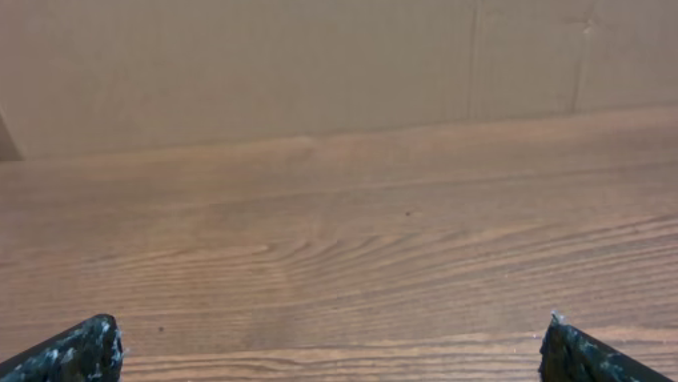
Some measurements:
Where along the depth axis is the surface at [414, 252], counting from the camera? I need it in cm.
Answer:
37.8 cm.
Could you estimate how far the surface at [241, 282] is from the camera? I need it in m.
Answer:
0.365 m.
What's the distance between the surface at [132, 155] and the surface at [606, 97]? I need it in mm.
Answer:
678 mm.
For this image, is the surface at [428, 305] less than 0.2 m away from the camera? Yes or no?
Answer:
No.
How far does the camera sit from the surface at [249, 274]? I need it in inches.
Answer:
14.7 in.
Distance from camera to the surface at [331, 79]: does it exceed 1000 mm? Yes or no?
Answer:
No.
